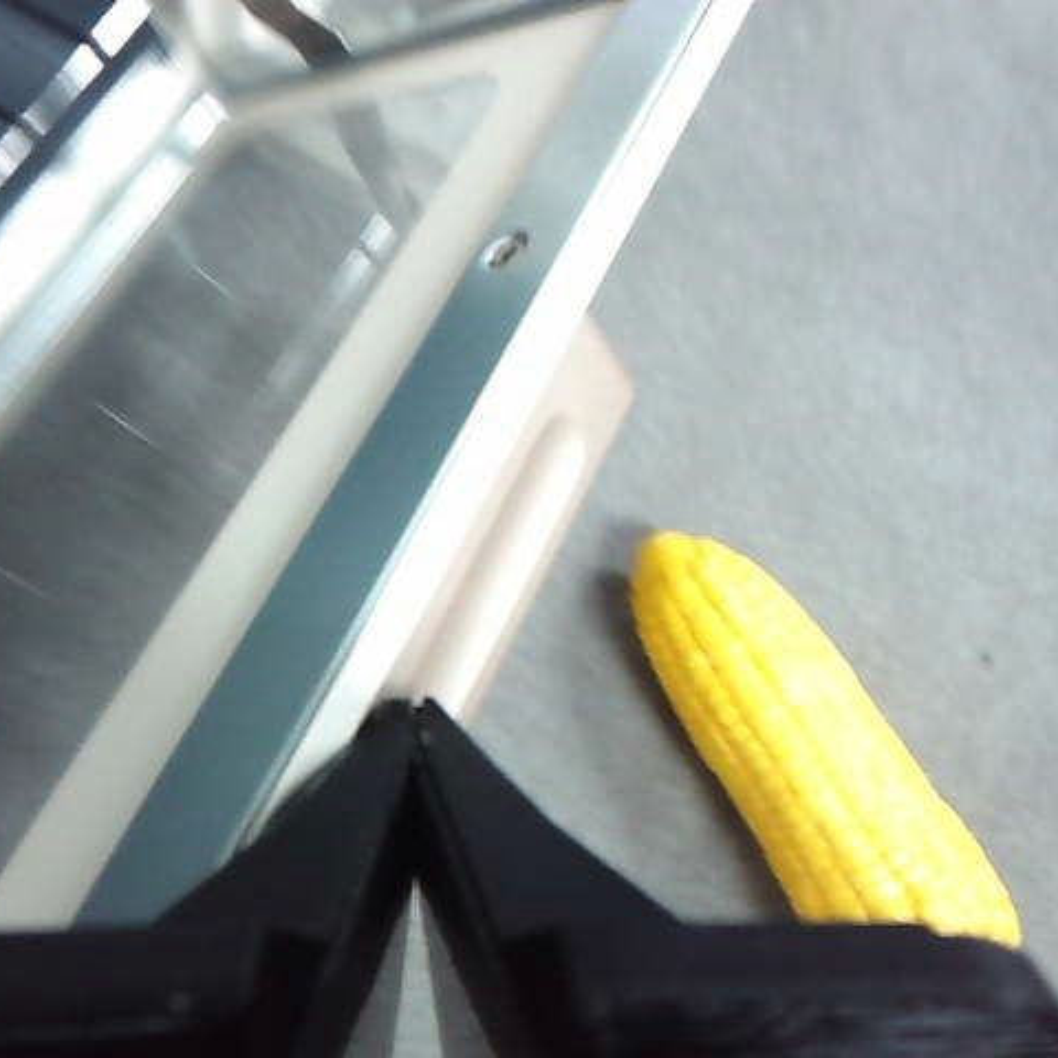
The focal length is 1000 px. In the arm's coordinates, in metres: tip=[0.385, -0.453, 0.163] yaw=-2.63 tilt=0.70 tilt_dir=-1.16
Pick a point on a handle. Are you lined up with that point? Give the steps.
Handle: at (516, 554)
Spot straight below the gripper: (367, 831)
Error right in the picture ~ 0.016 m
Error up in the picture ~ 0.032 m
Picture right, in the arm's axes = (cos(yaw), sin(yaw)) = (cos(-2.63), sin(-2.63)) = (-0.872, -0.490)
Picture up, in the arm's axes = (-sin(yaw), cos(yaw)) = (0.490, -0.872)
Move = error right * picture right + error up * picture up = 0.016 * (-0.872, -0.490) + 0.032 * (0.490, -0.872) = (0.002, -0.036) m
Target = tip + move = (0.385, -0.453) + (0.002, -0.036) = (0.387, -0.489) m
Length of the move = sqrt(0.002**2 + (-0.036)**2) = 0.036 m
Lined up (within 0.02 m)? 0.036 >= 0.02, so no
